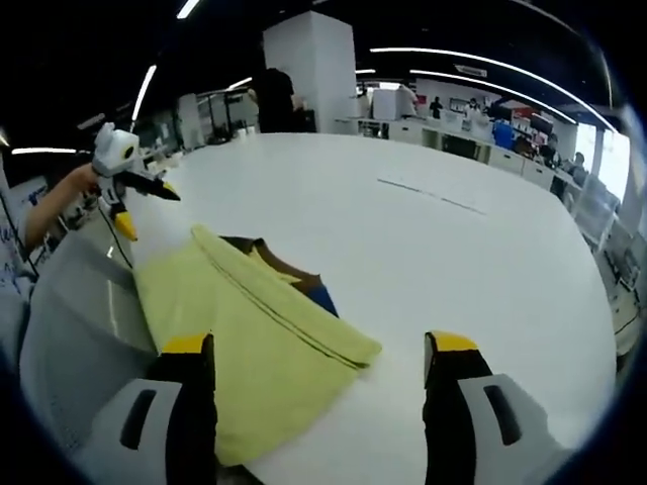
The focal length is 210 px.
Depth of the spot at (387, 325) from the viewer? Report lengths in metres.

Approximately 0.20 m.

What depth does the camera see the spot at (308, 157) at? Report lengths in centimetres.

Roughly 76 cm.

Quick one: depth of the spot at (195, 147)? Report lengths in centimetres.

488 cm.

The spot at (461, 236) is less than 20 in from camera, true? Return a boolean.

true

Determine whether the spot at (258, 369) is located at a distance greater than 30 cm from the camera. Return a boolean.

false

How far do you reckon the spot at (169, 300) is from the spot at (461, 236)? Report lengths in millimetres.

The distance is about 471 mm.

